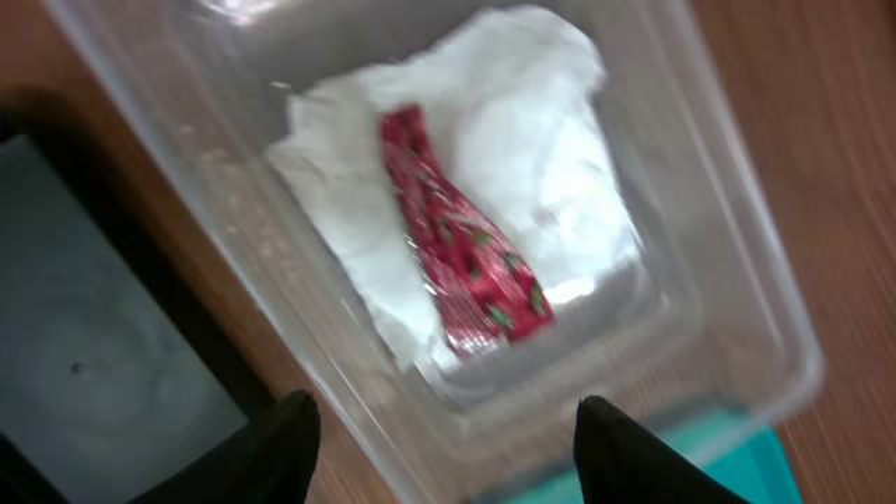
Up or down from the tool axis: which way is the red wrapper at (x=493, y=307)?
Down.
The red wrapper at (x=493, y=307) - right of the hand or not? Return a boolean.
True
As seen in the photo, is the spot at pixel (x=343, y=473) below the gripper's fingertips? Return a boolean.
True.
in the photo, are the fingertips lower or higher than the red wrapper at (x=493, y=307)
Lower.
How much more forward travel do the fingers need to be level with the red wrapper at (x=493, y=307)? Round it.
13 cm.
